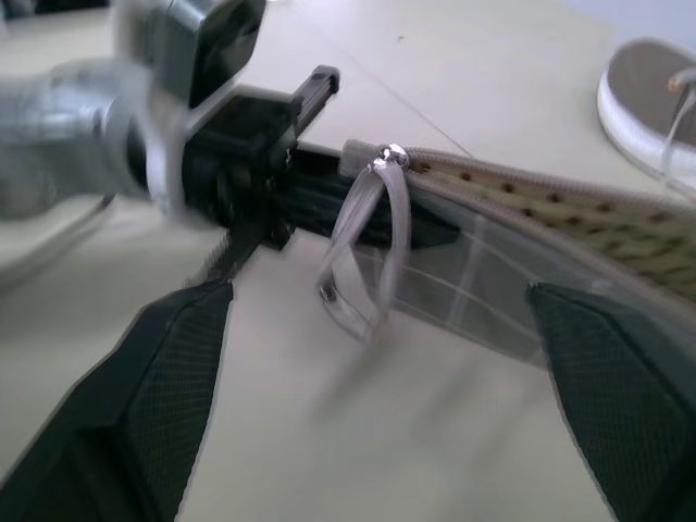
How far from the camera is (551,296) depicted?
9.4 cm

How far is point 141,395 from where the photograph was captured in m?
0.06

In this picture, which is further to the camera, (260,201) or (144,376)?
(260,201)

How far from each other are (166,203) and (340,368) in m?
0.12

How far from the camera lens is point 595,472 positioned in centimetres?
7.6

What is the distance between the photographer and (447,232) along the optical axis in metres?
0.15

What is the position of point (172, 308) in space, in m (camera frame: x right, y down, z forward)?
(-0.030, 0.008, 0.076)

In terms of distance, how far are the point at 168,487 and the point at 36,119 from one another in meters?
0.17

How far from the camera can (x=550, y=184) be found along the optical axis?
0.445ft

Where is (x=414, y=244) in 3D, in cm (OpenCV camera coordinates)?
(2.6, -0.6, 15.7)

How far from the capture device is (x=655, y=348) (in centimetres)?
6.6

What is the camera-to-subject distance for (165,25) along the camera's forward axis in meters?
0.14

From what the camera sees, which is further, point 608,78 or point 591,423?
point 608,78

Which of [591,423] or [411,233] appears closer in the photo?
[591,423]

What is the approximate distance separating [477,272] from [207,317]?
0.360 ft

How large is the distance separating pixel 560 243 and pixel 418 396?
11.6 centimetres

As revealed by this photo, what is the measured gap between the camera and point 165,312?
7.5cm

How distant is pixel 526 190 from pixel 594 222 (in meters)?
0.02

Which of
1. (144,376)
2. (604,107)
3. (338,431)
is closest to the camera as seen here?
(144,376)

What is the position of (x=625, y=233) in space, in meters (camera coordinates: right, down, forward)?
(0.090, -0.009, 0.136)

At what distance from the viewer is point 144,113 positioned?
15.9 cm

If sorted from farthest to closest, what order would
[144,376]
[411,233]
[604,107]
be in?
[604,107]
[411,233]
[144,376]
